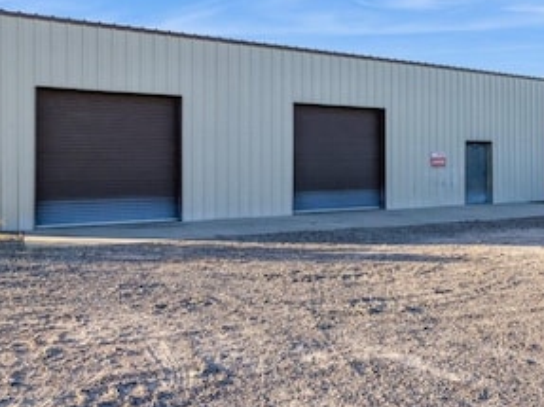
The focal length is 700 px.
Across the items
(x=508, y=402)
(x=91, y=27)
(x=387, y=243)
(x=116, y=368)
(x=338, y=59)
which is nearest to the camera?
(x=508, y=402)

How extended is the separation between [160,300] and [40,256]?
383 cm

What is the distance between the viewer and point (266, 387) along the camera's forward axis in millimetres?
4392

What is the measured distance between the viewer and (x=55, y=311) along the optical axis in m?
6.76

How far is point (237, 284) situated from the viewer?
8012 millimetres

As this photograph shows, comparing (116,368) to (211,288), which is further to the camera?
(211,288)

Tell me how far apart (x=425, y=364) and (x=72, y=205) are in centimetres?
1084

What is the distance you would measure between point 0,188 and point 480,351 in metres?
10.6

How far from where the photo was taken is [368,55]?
17.5m

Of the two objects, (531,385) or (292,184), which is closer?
(531,385)

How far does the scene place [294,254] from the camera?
10.3m

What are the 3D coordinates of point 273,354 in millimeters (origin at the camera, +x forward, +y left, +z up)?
(5115, -30, -1096)

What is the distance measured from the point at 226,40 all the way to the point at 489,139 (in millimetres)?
8536

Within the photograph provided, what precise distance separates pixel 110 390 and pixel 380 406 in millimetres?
1636

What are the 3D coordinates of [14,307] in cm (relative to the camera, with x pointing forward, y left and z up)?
(695, 235, -97)

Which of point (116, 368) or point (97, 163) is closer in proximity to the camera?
point (116, 368)

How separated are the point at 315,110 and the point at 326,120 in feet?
1.30

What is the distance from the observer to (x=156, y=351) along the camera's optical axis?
17.5ft

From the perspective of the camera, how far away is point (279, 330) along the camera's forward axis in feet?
19.2

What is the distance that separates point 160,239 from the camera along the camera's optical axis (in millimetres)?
12281

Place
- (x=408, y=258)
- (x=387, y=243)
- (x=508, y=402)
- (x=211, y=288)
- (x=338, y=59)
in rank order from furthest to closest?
(x=338, y=59)
(x=387, y=243)
(x=408, y=258)
(x=211, y=288)
(x=508, y=402)

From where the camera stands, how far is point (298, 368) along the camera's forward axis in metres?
4.77

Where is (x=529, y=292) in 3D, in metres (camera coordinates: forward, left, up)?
(7.21, -2.78, -0.97)
